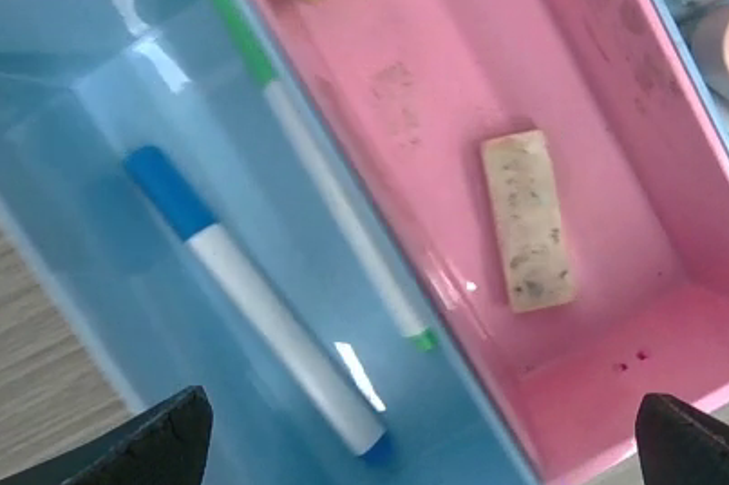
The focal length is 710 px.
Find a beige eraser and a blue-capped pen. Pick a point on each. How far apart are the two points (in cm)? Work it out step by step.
Beige eraser: at (527, 218), depth ≈ 21.6 cm
Blue-capped pen: at (254, 315), depth ≈ 22.8 cm
Gap across the image ≈ 9.1 cm
Depth gap = 22.8 - 21.6 = 1.2 cm
Straight-line distance = sqrt(gap across the image^2 + depth gap^2) = sqrt(9.1^2 + 1.2^2) = 9.2 cm
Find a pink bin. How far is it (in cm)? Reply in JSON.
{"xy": [445, 42], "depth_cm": 21.7}
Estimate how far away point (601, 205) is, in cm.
22.8
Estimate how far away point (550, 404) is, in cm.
20.9
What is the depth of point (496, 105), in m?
0.22
